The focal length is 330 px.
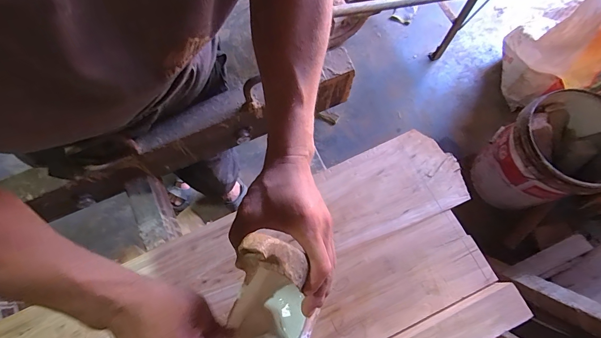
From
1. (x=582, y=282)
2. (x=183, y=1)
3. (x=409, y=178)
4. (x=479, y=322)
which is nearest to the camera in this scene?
(x=183, y=1)

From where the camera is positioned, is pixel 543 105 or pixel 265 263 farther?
pixel 543 105

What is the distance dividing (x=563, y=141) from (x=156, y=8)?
4.699 ft

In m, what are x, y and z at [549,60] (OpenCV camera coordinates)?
(0.919, -0.399, 1.264)

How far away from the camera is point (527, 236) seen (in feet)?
3.911

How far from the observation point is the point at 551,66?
1.278 metres

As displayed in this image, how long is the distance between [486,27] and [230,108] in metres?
1.533

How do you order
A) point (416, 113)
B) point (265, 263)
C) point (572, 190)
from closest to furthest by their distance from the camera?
point (265, 263) → point (572, 190) → point (416, 113)

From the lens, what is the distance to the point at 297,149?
1.141 ft

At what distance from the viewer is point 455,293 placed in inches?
20.02

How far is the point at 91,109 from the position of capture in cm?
25.2

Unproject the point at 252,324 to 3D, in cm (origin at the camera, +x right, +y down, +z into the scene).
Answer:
(-6.4, 20.7, 42.7)

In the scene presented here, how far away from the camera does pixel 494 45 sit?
5.106ft

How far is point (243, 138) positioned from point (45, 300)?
40.9 cm

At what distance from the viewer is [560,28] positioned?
3.837ft

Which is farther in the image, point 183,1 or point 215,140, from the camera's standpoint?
point 215,140

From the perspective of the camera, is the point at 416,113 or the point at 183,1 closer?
the point at 183,1

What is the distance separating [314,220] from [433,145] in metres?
0.372

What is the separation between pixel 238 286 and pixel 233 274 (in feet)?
0.068

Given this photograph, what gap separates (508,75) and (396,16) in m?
0.561

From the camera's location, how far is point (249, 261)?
29.1 centimetres

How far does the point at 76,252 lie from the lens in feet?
0.991

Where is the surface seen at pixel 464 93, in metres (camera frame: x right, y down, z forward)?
(0.720, -0.329, 1.485)
